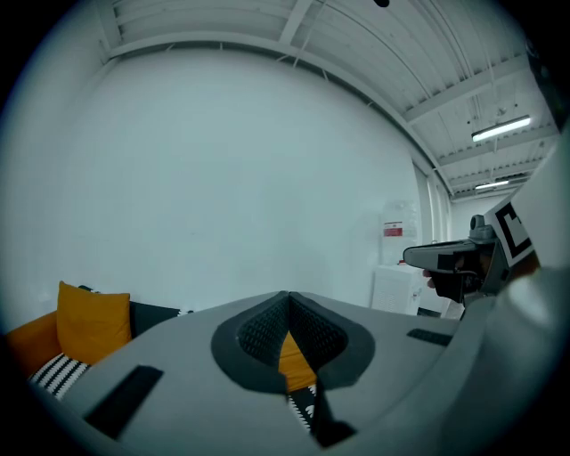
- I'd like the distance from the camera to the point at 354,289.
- 0.842 m
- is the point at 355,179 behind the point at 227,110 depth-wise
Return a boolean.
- true
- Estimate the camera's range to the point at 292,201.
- 0.725 m
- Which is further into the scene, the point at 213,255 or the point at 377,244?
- the point at 377,244
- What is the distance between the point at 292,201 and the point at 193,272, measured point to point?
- 0.611 m
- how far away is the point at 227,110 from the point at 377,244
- 1.420 m
